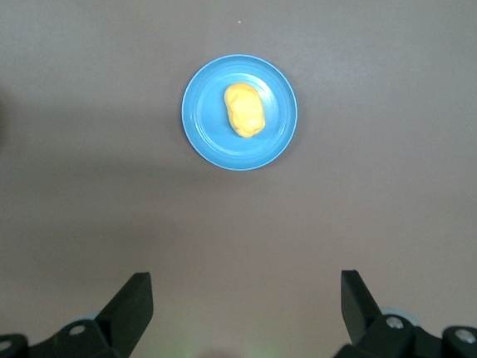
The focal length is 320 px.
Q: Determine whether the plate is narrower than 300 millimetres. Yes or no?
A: Yes.
